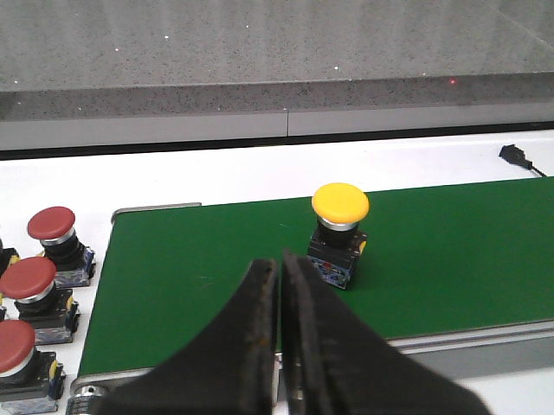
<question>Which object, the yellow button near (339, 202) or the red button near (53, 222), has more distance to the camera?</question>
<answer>the red button</answer>
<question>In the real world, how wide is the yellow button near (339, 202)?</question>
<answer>3.9 centimetres</answer>
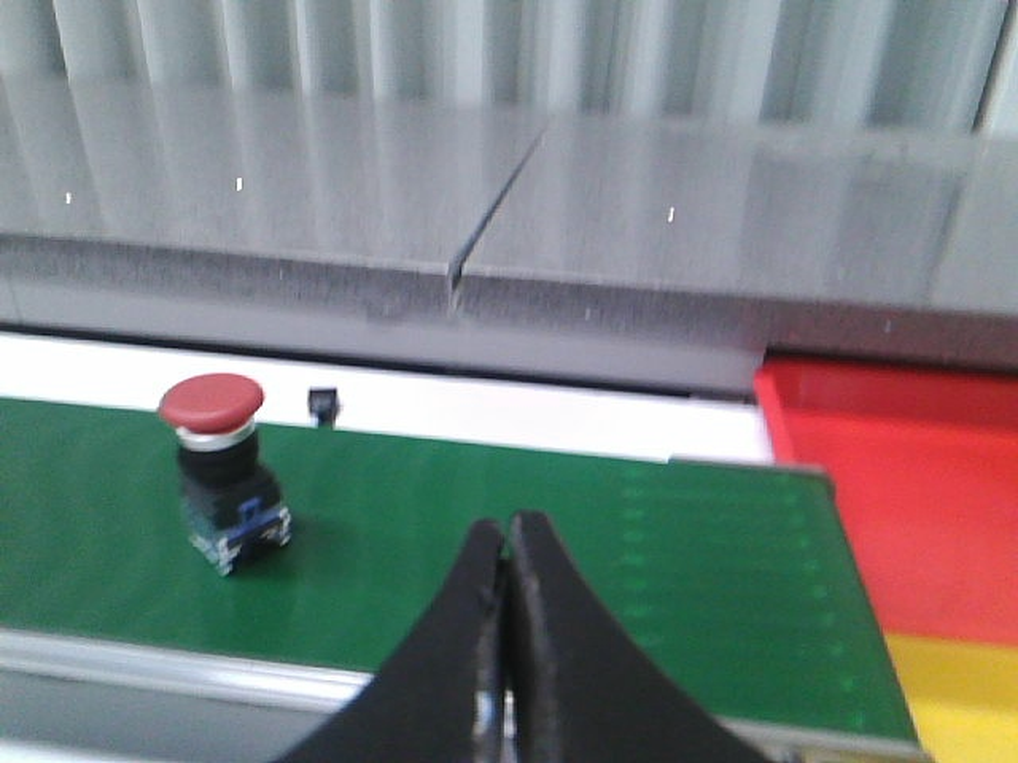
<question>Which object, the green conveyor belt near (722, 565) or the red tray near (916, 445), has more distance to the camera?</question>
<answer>the red tray</answer>
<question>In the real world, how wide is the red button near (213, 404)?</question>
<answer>3.7 centimetres</answer>
